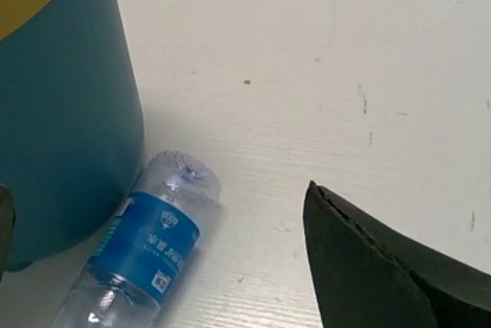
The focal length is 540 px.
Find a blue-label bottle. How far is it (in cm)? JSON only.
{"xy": [122, 303], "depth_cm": 37.4}
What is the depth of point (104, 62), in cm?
33.1
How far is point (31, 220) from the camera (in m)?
0.375
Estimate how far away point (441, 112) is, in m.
0.480
